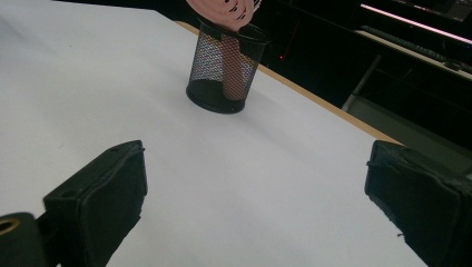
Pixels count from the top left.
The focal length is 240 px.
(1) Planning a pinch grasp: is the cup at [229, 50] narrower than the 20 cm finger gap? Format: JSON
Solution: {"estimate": true}
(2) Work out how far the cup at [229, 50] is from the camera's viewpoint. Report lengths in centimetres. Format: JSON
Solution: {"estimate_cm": 26.4}
